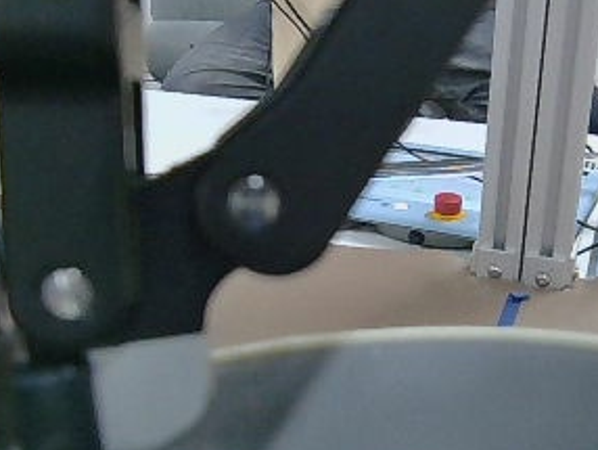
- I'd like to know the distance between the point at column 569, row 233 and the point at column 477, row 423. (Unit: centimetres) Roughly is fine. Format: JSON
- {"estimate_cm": 51}
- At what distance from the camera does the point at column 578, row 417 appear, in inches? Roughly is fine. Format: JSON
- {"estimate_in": 5}
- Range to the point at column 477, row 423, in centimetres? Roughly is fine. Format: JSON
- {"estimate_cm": 14}
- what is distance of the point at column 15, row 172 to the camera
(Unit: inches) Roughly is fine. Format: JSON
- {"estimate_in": 4}
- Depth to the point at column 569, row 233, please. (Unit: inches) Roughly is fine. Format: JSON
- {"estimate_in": 25}
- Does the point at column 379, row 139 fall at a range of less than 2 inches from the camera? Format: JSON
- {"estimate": false}
